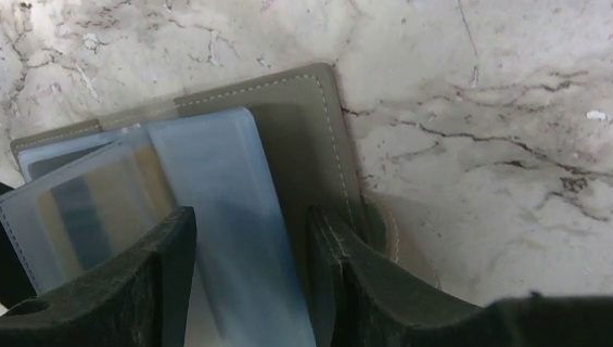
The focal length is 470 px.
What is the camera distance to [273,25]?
142 millimetres

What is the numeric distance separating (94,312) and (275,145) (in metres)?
0.095

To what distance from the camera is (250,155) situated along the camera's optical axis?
0.461 feet

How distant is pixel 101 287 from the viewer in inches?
3.25

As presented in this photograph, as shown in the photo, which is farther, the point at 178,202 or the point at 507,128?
the point at 178,202

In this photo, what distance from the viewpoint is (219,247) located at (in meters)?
0.168

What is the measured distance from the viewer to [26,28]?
0.621 ft

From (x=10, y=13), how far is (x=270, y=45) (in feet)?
0.421

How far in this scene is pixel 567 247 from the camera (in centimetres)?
12.9

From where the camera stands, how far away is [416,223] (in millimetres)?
145

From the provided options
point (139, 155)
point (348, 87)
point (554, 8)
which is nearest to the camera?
point (554, 8)

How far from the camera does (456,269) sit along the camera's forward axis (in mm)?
145

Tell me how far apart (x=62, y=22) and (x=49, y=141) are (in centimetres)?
5.1

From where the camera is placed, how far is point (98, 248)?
0.539 ft

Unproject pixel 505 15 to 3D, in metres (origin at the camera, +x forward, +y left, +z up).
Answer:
(0.116, -0.048, 0.038)

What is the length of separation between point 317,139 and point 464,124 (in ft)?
0.142

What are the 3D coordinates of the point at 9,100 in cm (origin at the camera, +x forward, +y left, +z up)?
(21.2, 14.1, 3.5)

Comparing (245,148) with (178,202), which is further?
(178,202)

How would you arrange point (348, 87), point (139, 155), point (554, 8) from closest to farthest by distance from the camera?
point (554, 8) → point (348, 87) → point (139, 155)

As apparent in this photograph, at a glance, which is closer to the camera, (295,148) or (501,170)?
(501,170)

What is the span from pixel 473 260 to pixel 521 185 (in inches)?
1.07

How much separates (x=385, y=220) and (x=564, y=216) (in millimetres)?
48

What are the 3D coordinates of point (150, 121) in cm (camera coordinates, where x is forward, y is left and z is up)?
(17.7, 6.0, 2.0)
